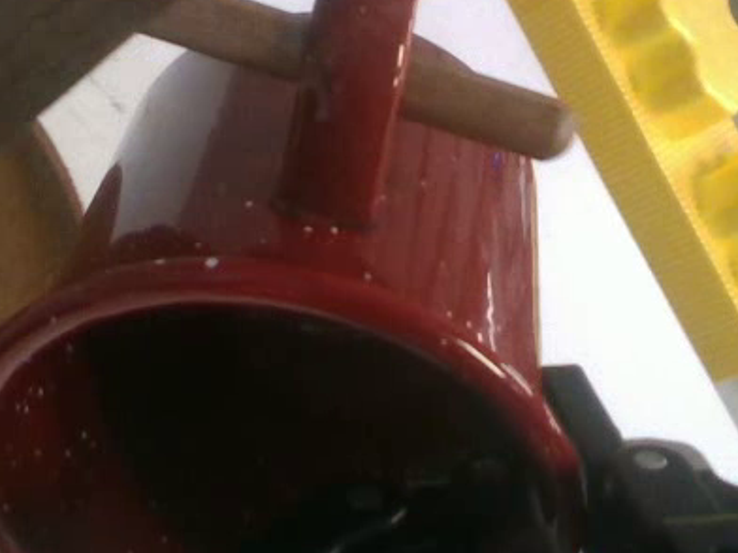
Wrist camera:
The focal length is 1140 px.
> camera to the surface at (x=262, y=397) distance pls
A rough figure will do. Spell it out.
twenty-two centimetres
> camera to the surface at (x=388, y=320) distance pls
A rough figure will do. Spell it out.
thirteen centimetres
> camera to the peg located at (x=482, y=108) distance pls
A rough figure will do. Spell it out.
sixteen centimetres
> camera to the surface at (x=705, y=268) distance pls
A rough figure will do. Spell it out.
eighty-two centimetres
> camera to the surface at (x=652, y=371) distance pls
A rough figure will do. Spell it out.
fifty centimetres
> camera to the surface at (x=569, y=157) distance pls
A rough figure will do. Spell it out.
fifty-one centimetres
